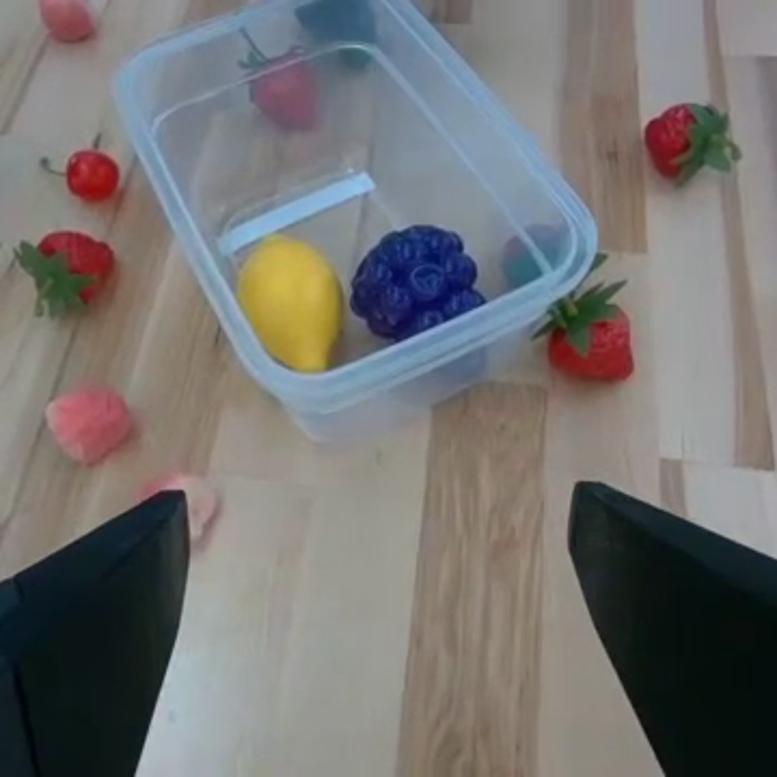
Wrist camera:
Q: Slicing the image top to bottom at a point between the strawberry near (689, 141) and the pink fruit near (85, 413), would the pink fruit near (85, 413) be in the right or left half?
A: Left
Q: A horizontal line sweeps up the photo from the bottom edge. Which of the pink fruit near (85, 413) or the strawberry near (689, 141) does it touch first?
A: The pink fruit
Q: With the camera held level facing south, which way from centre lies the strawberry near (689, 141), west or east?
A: West
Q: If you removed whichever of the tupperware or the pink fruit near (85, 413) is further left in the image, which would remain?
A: The tupperware
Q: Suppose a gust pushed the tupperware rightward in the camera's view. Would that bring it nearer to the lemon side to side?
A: No
